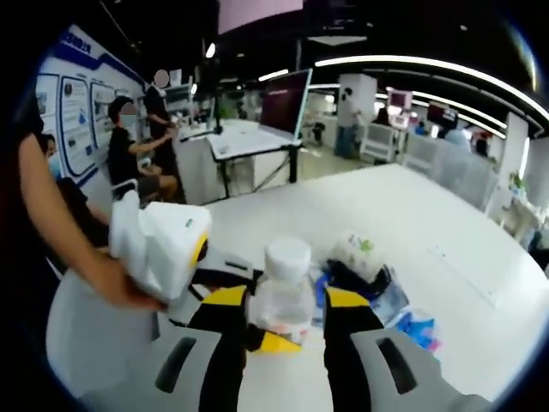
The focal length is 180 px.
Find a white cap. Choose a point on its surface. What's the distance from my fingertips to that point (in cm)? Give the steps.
Where the fingertips would meet: pixel (298, 282), depth ≈ 12.8 cm
White cap: pixel (286, 255), depth ≈ 12.0 cm
Forward = object depth - fingertip depth = 12.0 - 12.8 = -0.8 cm
Right of the fingertips ≈ -0.9 cm
Down from the fingertips ≈ -2.4 cm
Distance = sqrt(forward^2 + right^2 + down^2) = sqrt((-0.8)^2 + (-0.9)^2 + (-2.4)^2) = 2.7 cm
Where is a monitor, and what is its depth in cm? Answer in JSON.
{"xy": [285, 93], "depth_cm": 55.2}
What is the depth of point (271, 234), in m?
0.402
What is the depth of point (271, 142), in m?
0.536
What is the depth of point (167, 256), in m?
0.090
